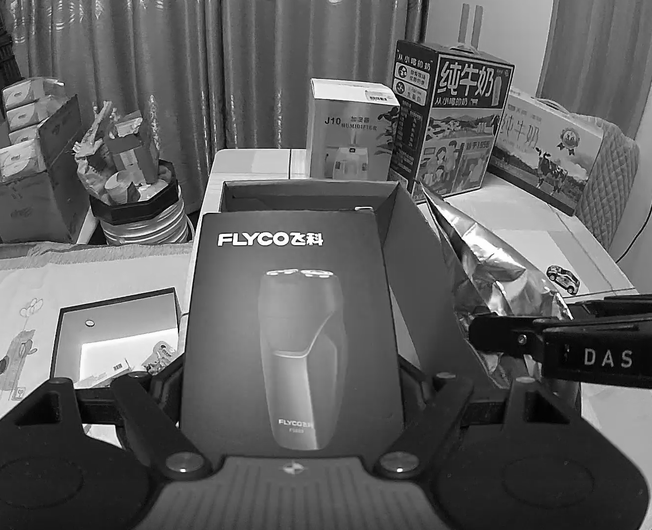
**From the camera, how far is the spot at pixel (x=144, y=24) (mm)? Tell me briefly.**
It's about 1123 mm away.

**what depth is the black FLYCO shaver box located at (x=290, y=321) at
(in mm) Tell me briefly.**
The depth is 125 mm.

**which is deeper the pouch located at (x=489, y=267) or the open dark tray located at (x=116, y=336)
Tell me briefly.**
It's the open dark tray.

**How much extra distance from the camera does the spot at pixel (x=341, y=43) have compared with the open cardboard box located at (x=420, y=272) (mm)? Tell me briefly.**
By about 953 mm.

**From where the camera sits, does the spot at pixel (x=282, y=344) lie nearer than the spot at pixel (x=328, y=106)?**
Yes

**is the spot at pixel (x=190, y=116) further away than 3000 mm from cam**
No

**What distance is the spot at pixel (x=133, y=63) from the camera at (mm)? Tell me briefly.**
Close to 1245 mm.

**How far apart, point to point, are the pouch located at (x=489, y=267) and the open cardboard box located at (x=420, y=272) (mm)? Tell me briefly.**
Roughly 202 mm in a straight line.

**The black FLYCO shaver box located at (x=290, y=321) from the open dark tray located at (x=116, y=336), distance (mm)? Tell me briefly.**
They're about 680 mm apart.

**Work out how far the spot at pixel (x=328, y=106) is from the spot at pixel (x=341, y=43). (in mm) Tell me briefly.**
~1078 mm

